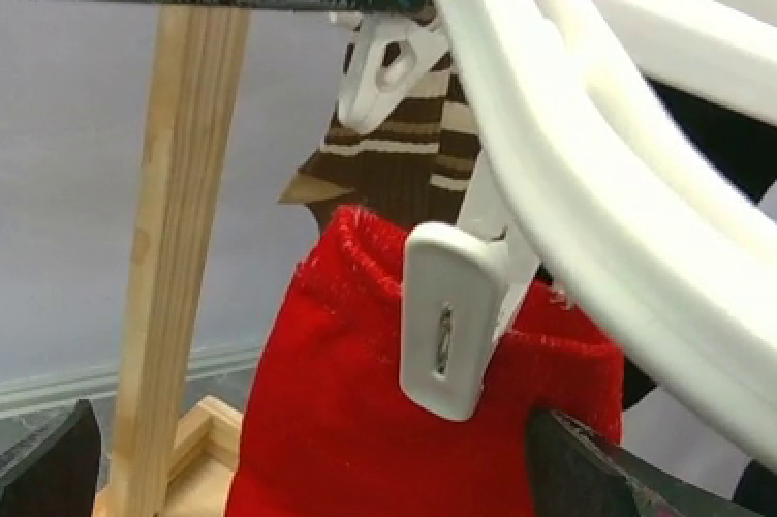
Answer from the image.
Question: How far apart are the jaw tips and the white clip peg near <453, 319>, in cm?
Answer: 3.7 cm

